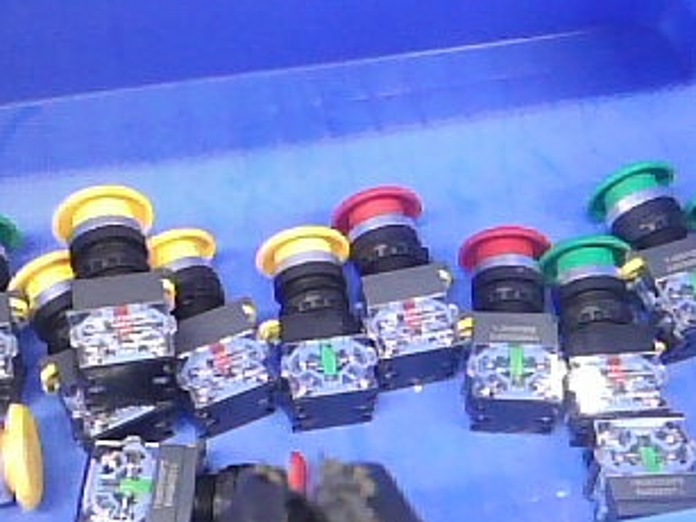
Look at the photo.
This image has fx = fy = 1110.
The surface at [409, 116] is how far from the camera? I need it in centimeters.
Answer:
It's roughly 52.2 cm from the lens.
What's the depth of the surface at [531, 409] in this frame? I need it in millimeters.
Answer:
Maybe 415 mm.
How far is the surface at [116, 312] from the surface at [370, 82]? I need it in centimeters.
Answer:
About 19.8 cm, straight-line.
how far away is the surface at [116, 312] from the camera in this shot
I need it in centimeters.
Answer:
The camera is 38.8 cm from the surface at [116, 312].
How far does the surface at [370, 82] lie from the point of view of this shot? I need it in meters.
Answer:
Somewhere near 0.532 m.
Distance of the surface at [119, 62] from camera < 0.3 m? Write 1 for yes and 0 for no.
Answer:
0
